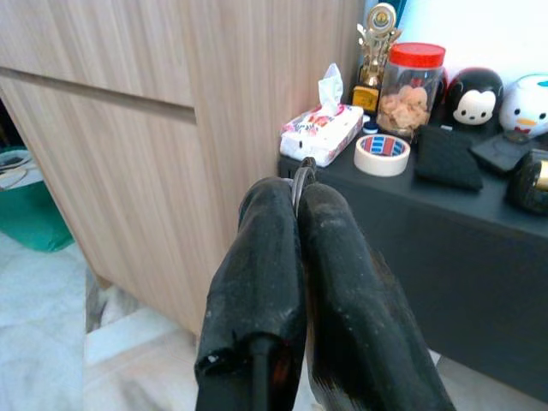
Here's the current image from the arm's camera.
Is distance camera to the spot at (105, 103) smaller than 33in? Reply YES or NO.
YES

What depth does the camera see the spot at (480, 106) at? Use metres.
0.690m

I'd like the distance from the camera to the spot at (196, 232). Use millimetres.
608mm

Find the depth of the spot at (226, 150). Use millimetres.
513mm

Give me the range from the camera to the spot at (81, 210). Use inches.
33.3in

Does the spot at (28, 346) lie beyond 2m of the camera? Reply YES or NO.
NO

